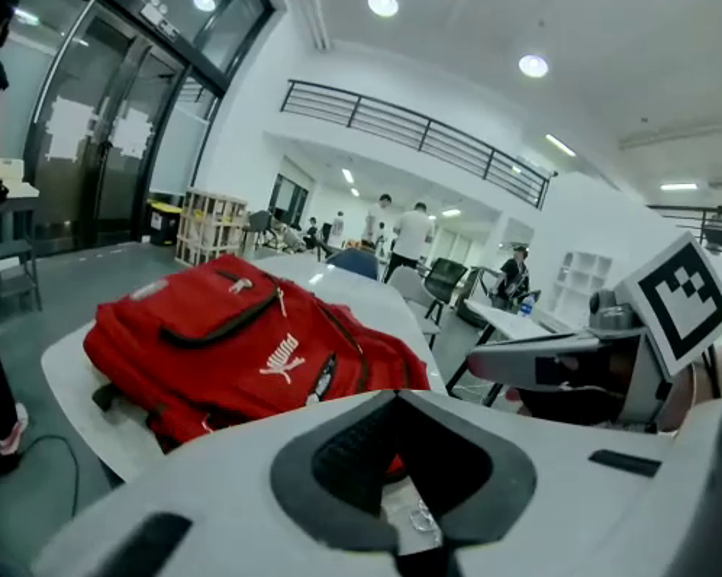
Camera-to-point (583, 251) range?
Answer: ~235 centimetres
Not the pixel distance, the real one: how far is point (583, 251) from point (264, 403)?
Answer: ~415 centimetres
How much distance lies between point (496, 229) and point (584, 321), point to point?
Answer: ~253 centimetres
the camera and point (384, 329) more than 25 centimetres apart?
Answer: yes
